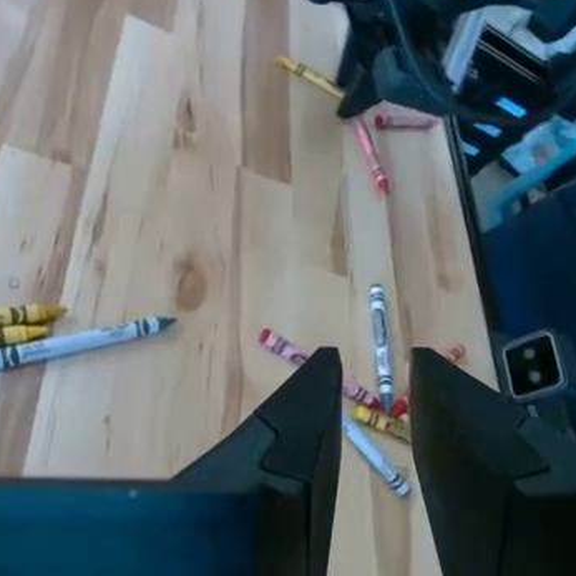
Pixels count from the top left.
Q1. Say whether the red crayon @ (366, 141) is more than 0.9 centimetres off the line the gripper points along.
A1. yes

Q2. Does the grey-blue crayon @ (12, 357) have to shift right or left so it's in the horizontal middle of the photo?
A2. right

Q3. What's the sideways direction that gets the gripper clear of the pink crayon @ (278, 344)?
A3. right

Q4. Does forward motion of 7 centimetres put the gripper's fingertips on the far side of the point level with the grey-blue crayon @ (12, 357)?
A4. no

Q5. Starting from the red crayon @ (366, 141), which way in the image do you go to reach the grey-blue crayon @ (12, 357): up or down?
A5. down

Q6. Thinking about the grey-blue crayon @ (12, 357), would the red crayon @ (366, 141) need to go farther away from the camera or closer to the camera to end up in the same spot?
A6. closer

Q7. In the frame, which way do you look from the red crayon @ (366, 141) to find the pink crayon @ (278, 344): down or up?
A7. down

